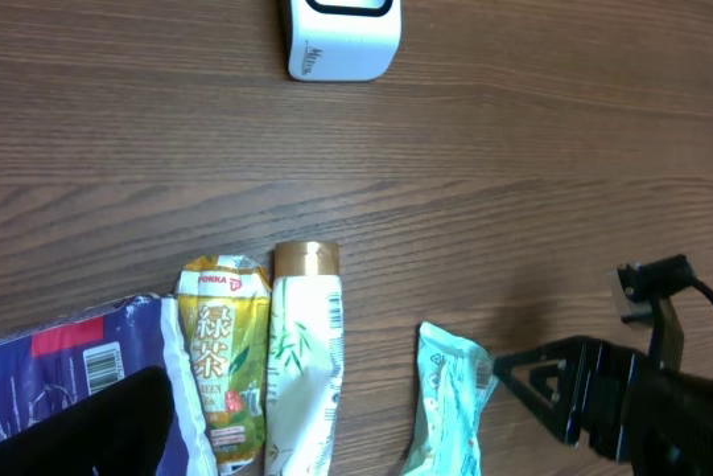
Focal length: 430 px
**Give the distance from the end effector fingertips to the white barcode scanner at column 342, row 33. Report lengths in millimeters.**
About 304 millimeters from the white barcode scanner at column 342, row 33.

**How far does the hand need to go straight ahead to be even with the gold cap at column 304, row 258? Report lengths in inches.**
About 7.7 inches.

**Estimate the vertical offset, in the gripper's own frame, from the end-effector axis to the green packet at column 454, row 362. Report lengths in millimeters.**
The gripper's vertical error to the green packet at column 454, row 362, expressed in its own frame, is 176 millimeters down.

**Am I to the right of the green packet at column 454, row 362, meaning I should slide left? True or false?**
False

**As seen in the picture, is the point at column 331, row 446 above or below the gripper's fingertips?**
In the picture, the point at column 331, row 446 is below the gripper's fingertips.

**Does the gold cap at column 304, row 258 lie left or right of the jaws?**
Confirmed: left.

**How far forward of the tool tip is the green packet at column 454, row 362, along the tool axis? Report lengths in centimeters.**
Still 20.3 centimeters.

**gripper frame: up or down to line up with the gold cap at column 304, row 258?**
In the tool frame, pointing straight at the gold cap at column 304, row 258 requires the gripper to move down.

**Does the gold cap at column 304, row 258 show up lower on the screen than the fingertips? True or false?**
False.

